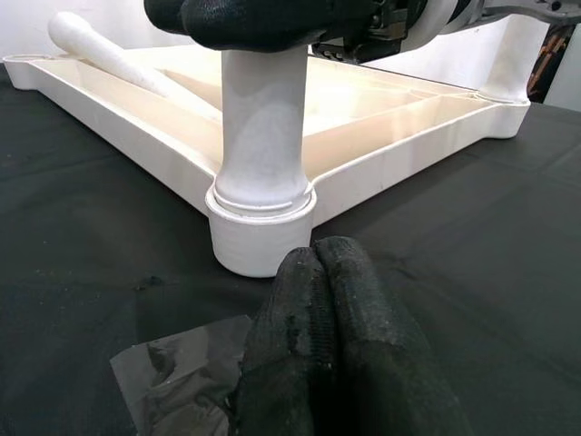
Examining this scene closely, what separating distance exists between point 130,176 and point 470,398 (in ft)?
0.84

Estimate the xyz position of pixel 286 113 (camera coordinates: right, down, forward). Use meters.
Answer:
(-0.003, -0.046, 0.159)

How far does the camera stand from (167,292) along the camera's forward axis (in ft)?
0.59

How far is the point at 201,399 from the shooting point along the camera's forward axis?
13.4 cm

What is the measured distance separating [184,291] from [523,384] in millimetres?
153

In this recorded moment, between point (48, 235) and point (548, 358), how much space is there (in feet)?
0.87

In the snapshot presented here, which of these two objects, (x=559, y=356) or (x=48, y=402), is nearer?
(x=48, y=402)

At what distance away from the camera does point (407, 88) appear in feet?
1.35

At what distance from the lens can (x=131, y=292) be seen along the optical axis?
0.18 m

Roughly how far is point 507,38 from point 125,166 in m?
0.39

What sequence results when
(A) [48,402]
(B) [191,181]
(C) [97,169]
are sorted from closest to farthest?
(A) [48,402], (B) [191,181], (C) [97,169]

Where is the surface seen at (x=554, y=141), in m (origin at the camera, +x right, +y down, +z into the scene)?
(0.294, -0.088, 0.414)

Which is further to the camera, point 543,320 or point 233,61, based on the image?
point 543,320

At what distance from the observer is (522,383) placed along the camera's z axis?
149 millimetres

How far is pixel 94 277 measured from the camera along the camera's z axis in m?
0.19

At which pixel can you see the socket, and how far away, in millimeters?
[259,227], 176 millimeters

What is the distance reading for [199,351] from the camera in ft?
0.50

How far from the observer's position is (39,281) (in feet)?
0.60
